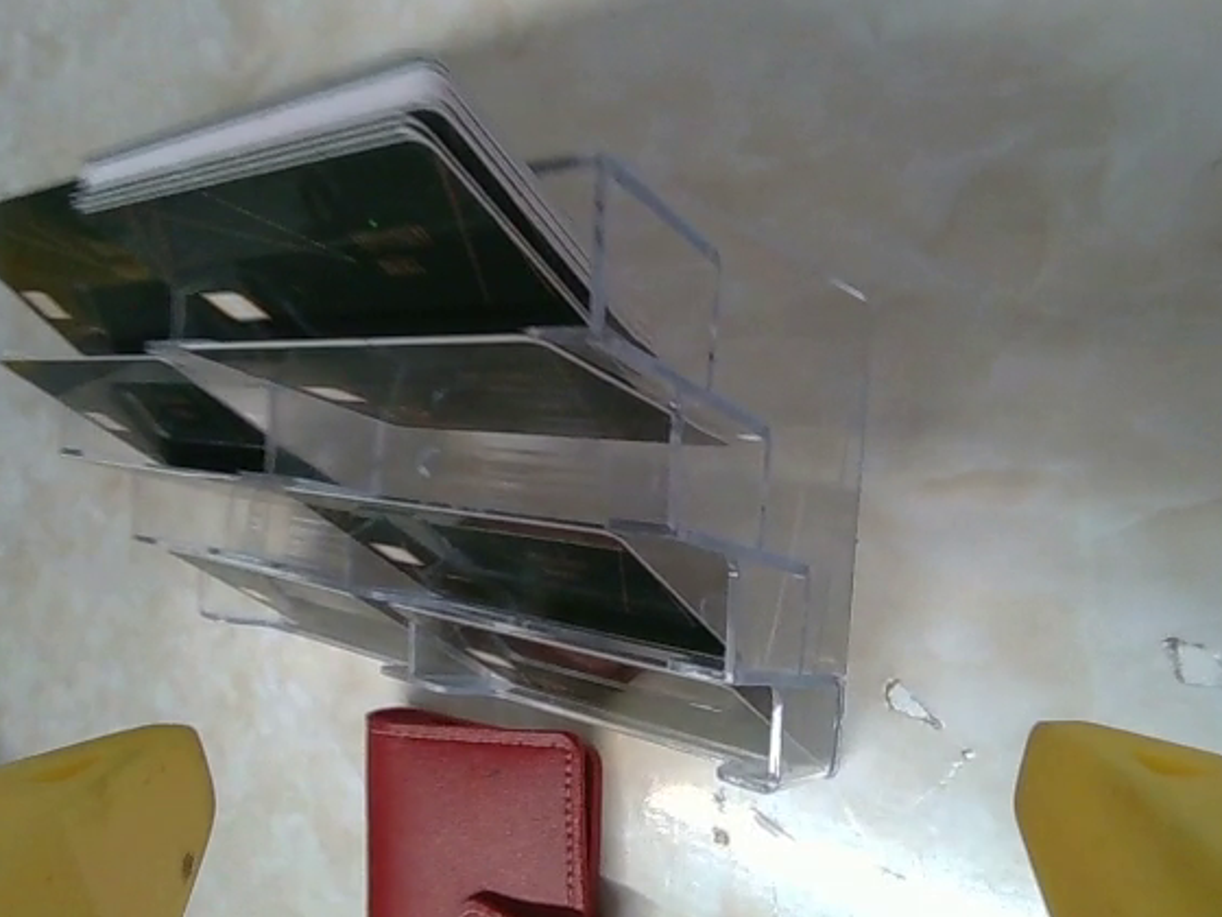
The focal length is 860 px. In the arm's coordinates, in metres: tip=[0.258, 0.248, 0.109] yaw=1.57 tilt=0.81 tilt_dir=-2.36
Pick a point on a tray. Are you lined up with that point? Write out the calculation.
Tray: pixel (784, 564)
Where the gripper would land, going straight down: (906, 651)
Offset right in the picture ≈ -0.024 m
Offset up in the picture ≈ 0.017 m
Picture right, in the arm's axes = (cos(yaw), sin(yaw)) = (cos(1.57), sin(1.57)) = (0.001, 1.000)
Picture up, in the arm's axes = (-sin(yaw), cos(yaw)) = (-1.000, 0.001)
Move = offset right · picture right + offset up · picture up = -0.024 · (0.001, 1.000) + 0.017 · (-1.000, 0.001) = (-0.017, -0.024) m
New position = tip + move = (0.258, 0.248) + (-0.017, -0.024) = (0.241, 0.224) m
Distance to move = √((-0.017)² + (-0.024)²) = 0.029 m
Lined up (within 0.02 m)? 0.029 ≥ 0.02, so no
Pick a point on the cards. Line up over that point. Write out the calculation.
Cards: pixel (326, 247)
Where the gripper would land, going straight down: (906, 651)
Offset right in the picture ≈ -0.048 m
Offset up in the picture ≈ 0.066 m
Picture right, in the arm's axes = (cos(yaw), sin(yaw)) = (cos(1.57), sin(1.57)) = (0.001, 1.000)
Picture up, in the arm's axes = (-sin(yaw), cos(yaw)) = (-1.000, 0.001)
Move = offset right · picture right + offset up · picture up = -0.048 · (0.001, 1.000) + 0.066 · (-1.000, 0.001) = (-0.066, -0.048) m
New position = tip + move = (0.258, 0.248) + (-0.066, -0.048) = (0.192, 0.200) m
Distance to move = √((-0.066)² + (-0.048)²) = 0.082 m
Lined up to begin with (within 0.02 m)? 0.082 ≥ 0.02, so no
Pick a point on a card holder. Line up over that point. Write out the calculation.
Card holder: pixel (483, 826)
Where the gripper would land, going straight down: (906, 651)
Offset right in the picture ≈ -0.105 m
Offset up in the picture ≈ -0.051 m
Picture right, in the arm's axes = (cos(yaw), sin(yaw)) = (cos(1.57), sin(1.57)) = (0.001, 1.000)
Picture up, in the arm's axes = (-sin(yaw), cos(yaw)) = (-1.000, 0.001)
Move = offset right · picture right + offset up · picture up = -0.105 · (0.001, 1.000) + (-0.051) · (-1.000, 0.001) = (0.051, -0.105) m
New position = tip + move = (0.258, 0.248) + (0.051, -0.105) = (0.309, 0.143) m
Distance to move = √(0.051² + (-0.105)²) = 0.117 m
Lined up to begin with (within 0.02 m)? 0.117 ≥ 0.02, so no
